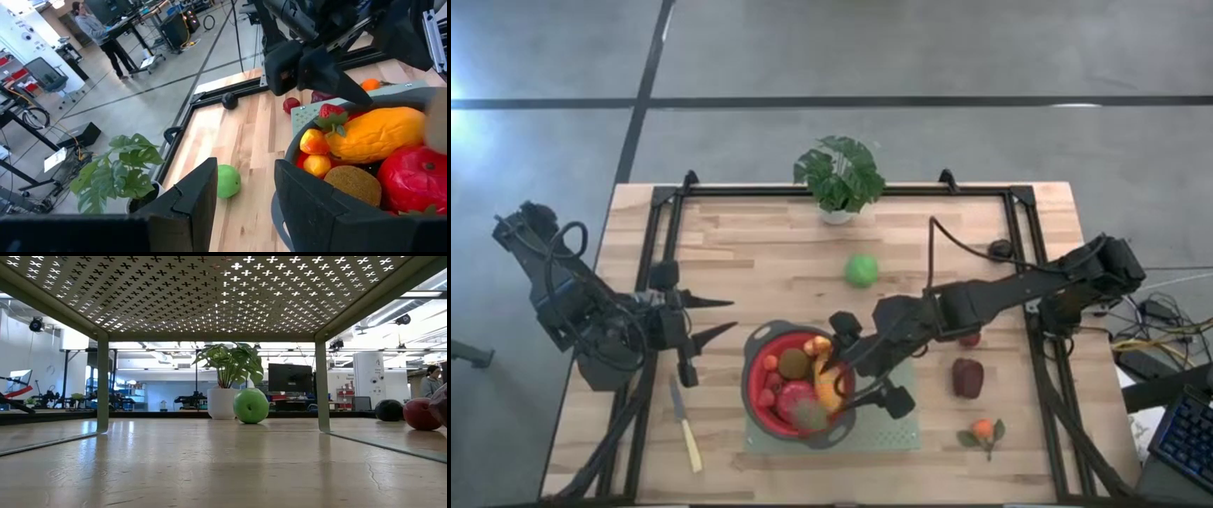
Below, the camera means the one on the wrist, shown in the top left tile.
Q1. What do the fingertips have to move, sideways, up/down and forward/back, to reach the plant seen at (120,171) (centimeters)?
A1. 21.2 centimeters to the left, 16.9 centimeters down and 27.7 centimeters forward

